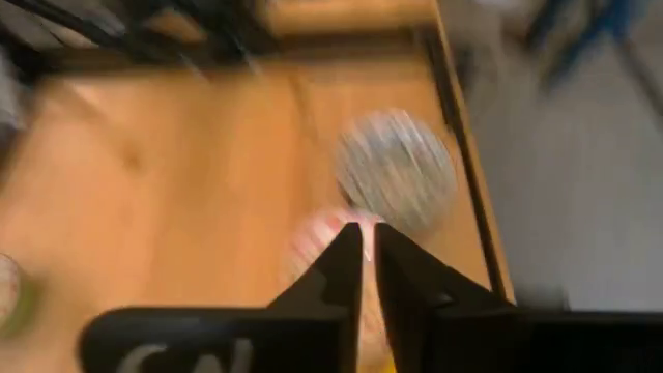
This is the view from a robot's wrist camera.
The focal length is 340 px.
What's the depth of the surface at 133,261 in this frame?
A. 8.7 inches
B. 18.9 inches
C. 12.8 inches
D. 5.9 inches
B
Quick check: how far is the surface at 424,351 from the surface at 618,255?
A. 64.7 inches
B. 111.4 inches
A
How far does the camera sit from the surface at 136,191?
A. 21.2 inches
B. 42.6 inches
A
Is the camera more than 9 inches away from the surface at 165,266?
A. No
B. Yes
B
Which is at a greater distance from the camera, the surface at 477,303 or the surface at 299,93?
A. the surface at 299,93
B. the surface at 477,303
A
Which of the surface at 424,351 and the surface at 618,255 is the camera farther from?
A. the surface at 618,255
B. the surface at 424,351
A
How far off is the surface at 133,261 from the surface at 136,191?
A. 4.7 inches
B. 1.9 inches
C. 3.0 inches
A
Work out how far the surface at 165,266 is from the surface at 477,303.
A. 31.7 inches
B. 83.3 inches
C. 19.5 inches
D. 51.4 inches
C
